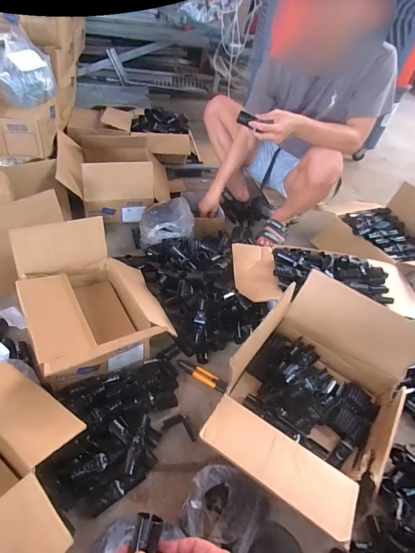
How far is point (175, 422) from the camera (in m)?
0.826
